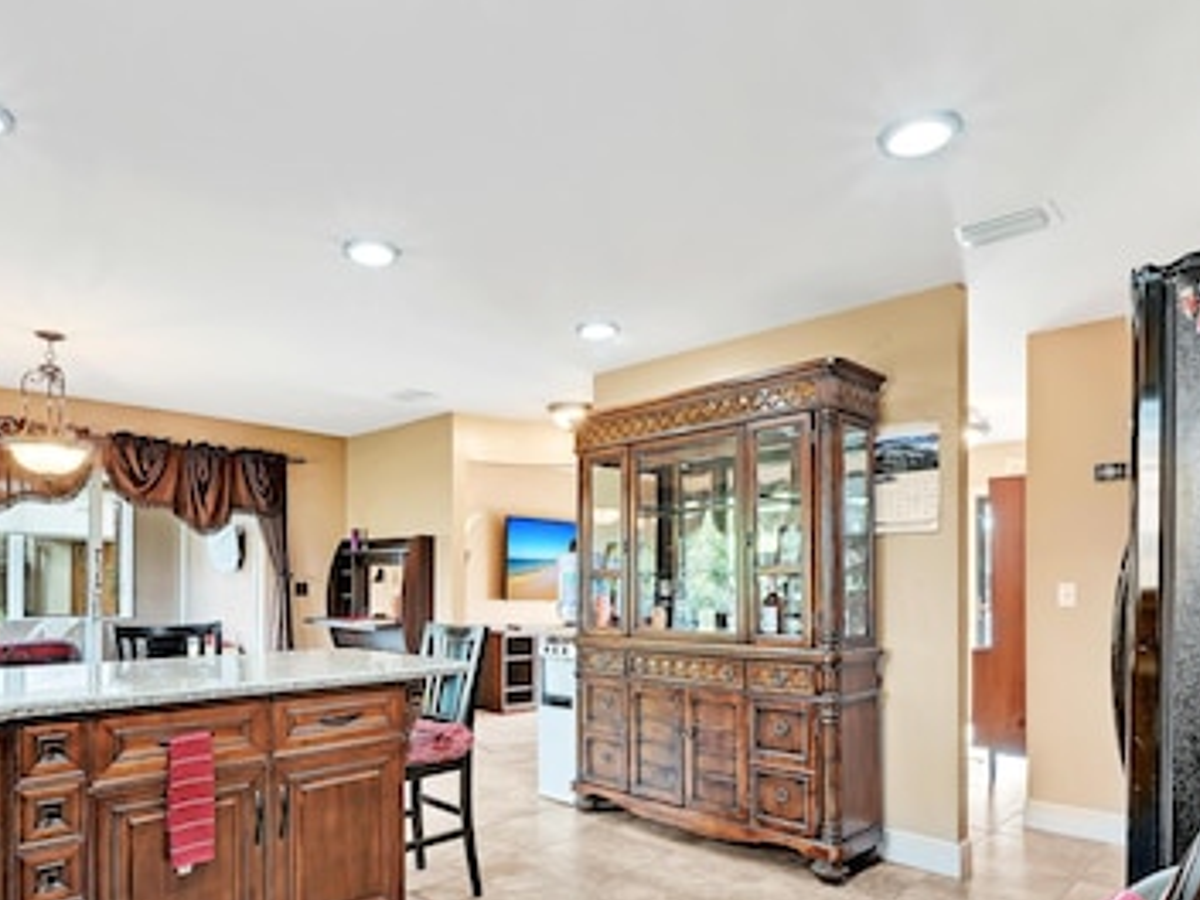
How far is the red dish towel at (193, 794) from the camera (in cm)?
225.0
